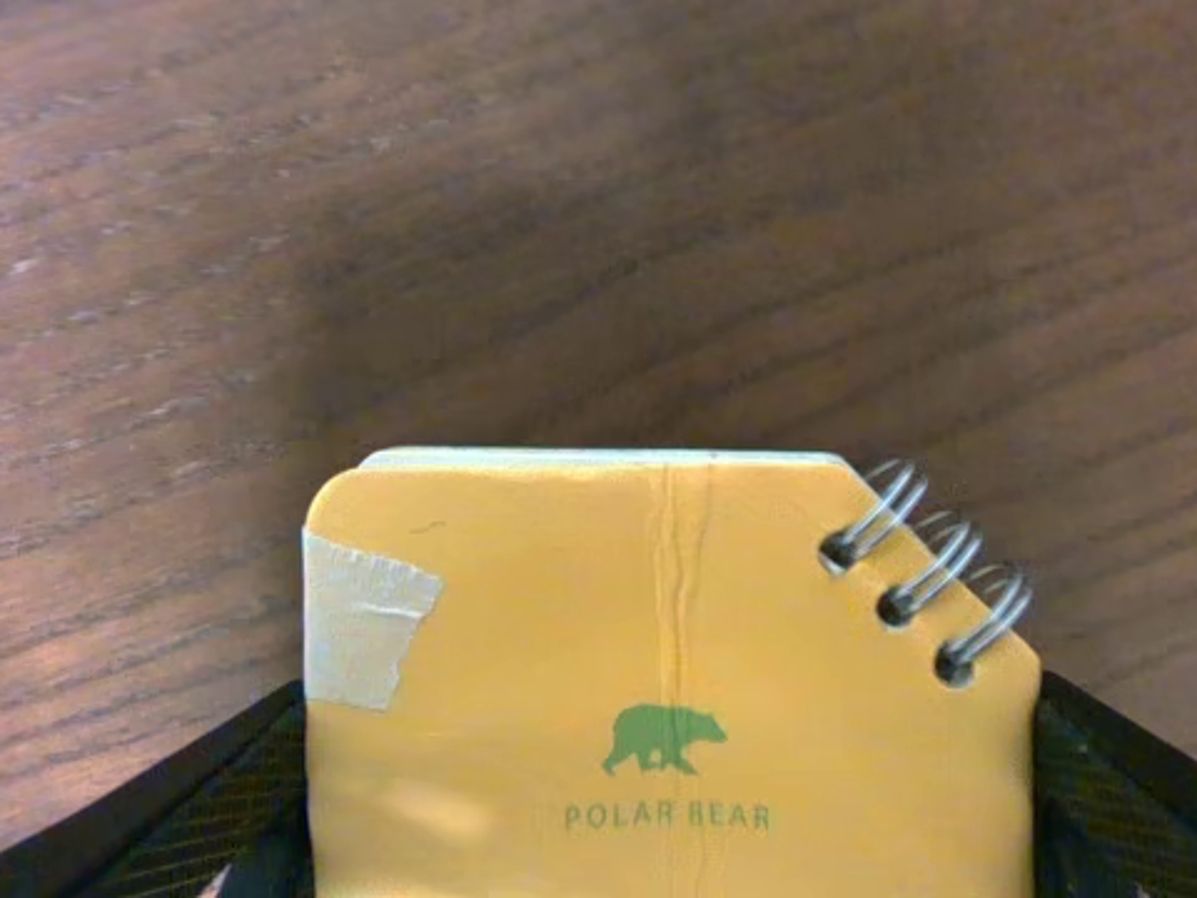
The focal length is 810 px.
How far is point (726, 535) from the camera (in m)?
0.09
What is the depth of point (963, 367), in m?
0.10
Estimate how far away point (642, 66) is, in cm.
10.2
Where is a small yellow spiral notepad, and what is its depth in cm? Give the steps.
Position in the image: (629, 714)
Edge pixels: (305, 673), (1038, 673)
Apparent span = 1038 - 305 = 733 px
True span ≈ 7.6 cm
Depth = focal length × true span / apparent span = 810 × 7.6 / 733 = 8.4 cm
